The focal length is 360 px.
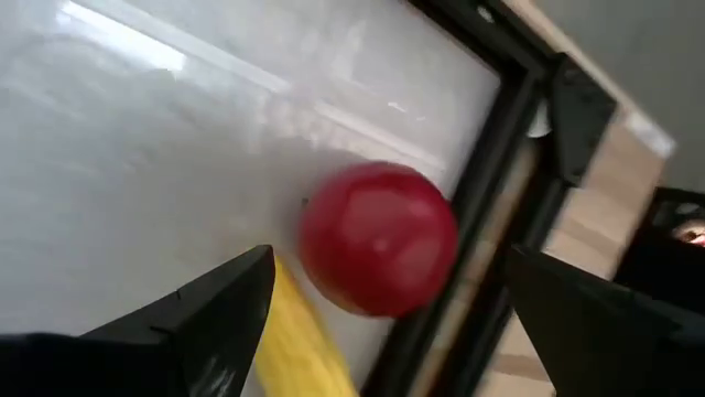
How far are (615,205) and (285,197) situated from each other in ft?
0.849

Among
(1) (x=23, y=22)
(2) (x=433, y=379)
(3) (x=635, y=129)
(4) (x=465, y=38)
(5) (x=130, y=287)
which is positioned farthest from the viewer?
(3) (x=635, y=129)

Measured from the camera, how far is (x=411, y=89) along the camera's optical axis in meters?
0.189

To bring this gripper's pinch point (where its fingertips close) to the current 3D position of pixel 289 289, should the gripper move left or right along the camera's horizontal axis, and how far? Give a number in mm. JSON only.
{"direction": "left", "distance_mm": 40}

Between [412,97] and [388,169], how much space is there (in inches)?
2.44

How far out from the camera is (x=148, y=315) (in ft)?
0.212

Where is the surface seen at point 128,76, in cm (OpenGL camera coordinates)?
(-8.9, 4.8, -13.9)

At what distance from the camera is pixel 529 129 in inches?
8.16

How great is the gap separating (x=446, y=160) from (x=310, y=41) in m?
0.099

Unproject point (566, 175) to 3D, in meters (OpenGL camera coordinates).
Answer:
(0.131, 0.015, -0.221)

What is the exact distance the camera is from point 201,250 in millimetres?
163

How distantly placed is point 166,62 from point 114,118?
0.100 ft

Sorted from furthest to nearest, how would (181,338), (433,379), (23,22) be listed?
(433,379) > (23,22) > (181,338)

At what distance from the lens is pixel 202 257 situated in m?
0.164

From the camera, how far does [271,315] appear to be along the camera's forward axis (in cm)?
15.1

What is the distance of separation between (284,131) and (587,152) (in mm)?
193

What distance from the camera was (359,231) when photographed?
5.34 inches

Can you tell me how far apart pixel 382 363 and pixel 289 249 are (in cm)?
9.5

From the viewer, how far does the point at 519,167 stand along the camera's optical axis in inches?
8.82

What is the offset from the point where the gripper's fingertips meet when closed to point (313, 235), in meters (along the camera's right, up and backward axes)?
(-0.028, 0.004, -0.037)

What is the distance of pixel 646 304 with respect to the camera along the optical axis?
0.067m

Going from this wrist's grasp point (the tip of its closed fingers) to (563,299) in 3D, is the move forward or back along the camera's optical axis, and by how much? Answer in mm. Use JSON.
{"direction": "back", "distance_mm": 29}

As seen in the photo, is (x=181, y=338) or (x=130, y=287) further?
(x=130, y=287)

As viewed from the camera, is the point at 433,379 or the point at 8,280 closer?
the point at 8,280

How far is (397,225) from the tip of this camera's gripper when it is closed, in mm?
28

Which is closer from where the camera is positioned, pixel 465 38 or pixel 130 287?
pixel 130 287

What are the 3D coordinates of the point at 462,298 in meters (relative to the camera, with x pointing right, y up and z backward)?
(0.067, -0.062, -0.227)
